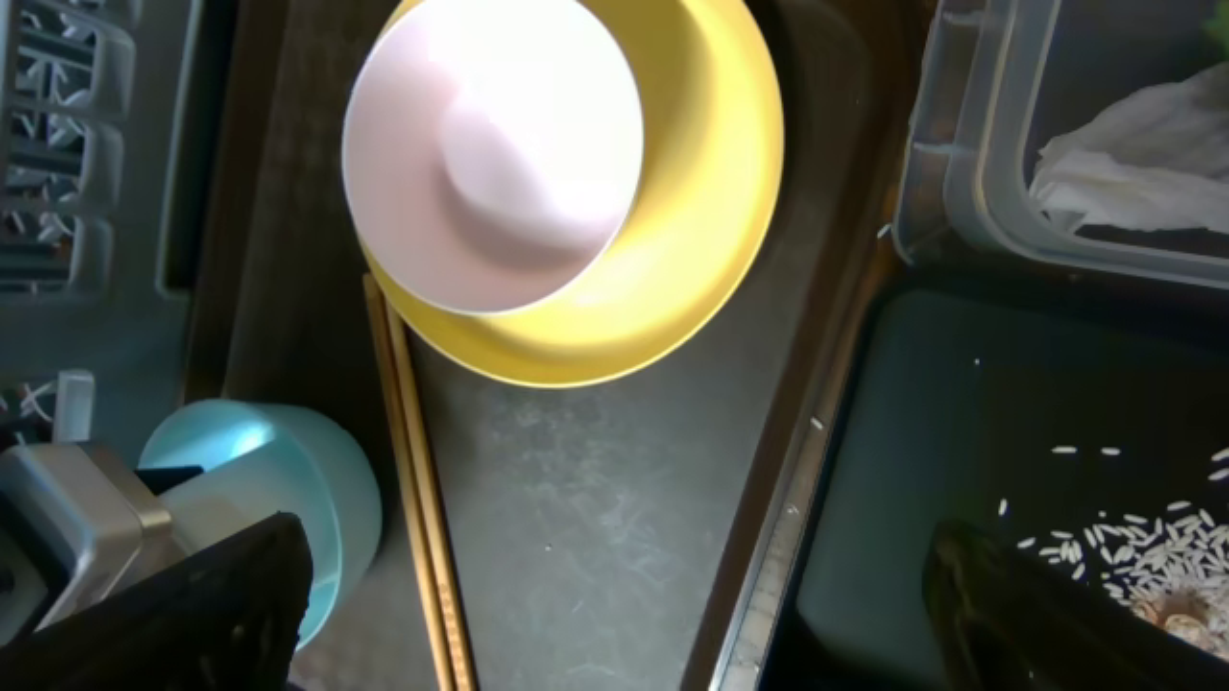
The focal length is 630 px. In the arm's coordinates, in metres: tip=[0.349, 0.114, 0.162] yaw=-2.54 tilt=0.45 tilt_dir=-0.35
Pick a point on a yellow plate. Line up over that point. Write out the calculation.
Yellow plate: pixel (655, 288)
Going straight down, the gripper lands at: (723, 402)
Error right in the image ≈ -0.028 m
Error up in the image ≈ 0.047 m
Image right, in the arm's axes = (cos(yaw), sin(yaw)) = (cos(-2.54), sin(-2.54)) = (-0.824, -0.566)
Image up, in the arm's axes = (-sin(yaw), cos(yaw)) = (0.566, -0.824)
Move = error right × image right + error up × image up = -0.028 × (-0.824, -0.566) + 0.047 × (0.566, -0.824) = (0.050, -0.023) m
New position = tip + move = (0.349, 0.114) + (0.050, -0.023) = (0.399, 0.091) m
Distance to move = √(0.050² + (-0.023)²) = 0.055 m
Lined up before moving (within 0.02 m)? 0.055 ≥ 0.02, so no
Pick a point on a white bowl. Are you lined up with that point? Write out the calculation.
White bowl: pixel (492, 141)
Going straight down, the gripper lands at: (723, 402)
Error right in the image ≈ -0.099 m
Error up in the image ≈ 0.110 m
Image right, in the arm's axes = (cos(yaw), sin(yaw)) = (cos(-2.54), sin(-2.54)) = (-0.824, -0.566)
Image up, in the arm's axes = (-sin(yaw), cos(yaw)) = (0.566, -0.824)
Move = error right × image right + error up × image up = -0.099 × (-0.824, -0.566) + 0.110 × (0.566, -0.824) = (0.144, -0.035) m
New position = tip + move = (0.349, 0.114) + (0.144, -0.035) = (0.493, 0.079) m
Distance to move = √(0.144² + (-0.035)²) = 0.148 m
Lined up (within 0.02 m)? 0.148 ≥ 0.02, so no
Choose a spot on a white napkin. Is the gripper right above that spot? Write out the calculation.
White napkin: pixel (1133, 173)
Going straight down, the gripper lands at: (723, 402)
Error right in the image ≈ 0.126 m
Error up in the image ≈ 0.082 m
Image right, in the arm's axes = (cos(yaw), sin(yaw)) = (cos(-2.54), sin(-2.54)) = (-0.824, -0.566)
Image up, in the arm's axes = (-sin(yaw), cos(yaw)) = (0.566, -0.824)
Move = error right × image right + error up × image up = 0.126 × (-0.824, -0.566) + 0.082 × (0.566, -0.824) = (-0.057, -0.139) m
New position = tip + move = (0.349, 0.114) + (-0.057, -0.139) = (0.292, -0.025) m
Distance to move = √((-0.057)² + (-0.139)²) = 0.150 m
Lined up (within 0.02 m)? 0.150 ≥ 0.02, so no
